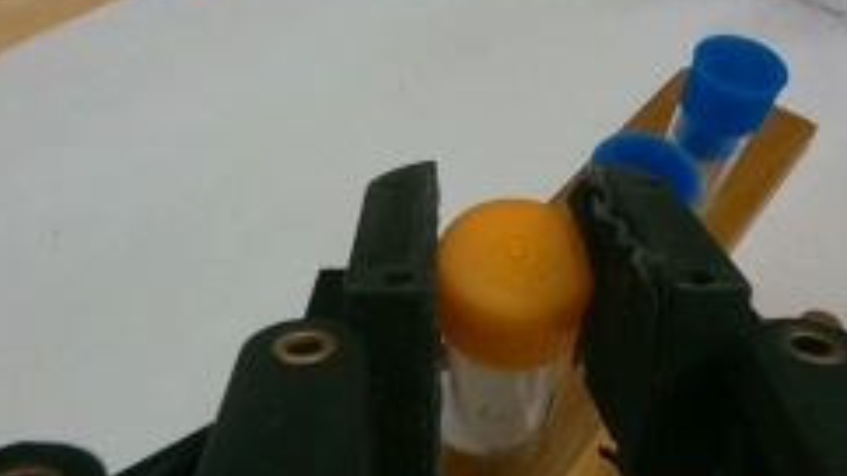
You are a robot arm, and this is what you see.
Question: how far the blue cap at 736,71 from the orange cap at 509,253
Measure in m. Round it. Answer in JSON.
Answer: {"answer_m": 0.07}

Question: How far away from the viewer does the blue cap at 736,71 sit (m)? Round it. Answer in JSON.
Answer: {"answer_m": 0.13}

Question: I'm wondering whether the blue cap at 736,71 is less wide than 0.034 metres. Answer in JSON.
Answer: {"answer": true}

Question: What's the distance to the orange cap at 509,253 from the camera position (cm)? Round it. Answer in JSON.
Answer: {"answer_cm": 9}

